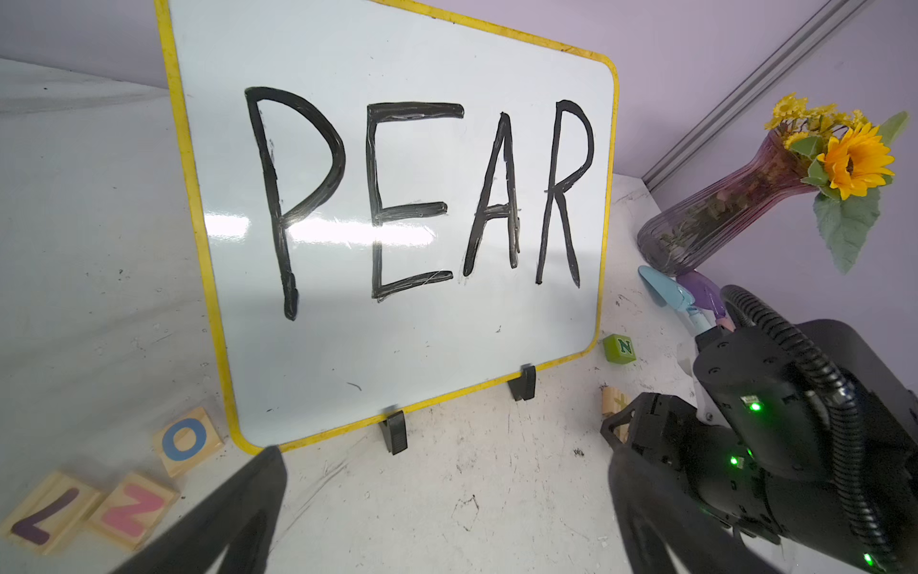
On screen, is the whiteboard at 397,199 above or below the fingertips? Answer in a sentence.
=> In the shot, the whiteboard at 397,199 is above the fingertips.
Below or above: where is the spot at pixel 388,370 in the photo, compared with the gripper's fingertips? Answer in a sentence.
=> In the photo, the spot at pixel 388,370 is above the gripper's fingertips.
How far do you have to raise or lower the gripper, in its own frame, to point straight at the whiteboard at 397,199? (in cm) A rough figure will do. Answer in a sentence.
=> In end-effector coordinates, the vertical delta from the gripper's pointing axis to the whiteboard at 397,199 is 3 cm up.
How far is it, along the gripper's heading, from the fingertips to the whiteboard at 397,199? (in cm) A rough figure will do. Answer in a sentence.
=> Counting only the direction the gripper points, the whiteboard at 397,199 is ahead of the jaw tips by 17 cm.
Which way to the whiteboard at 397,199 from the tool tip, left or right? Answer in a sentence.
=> For alignment with the whiteboard at 397,199, the direction of travel is left.
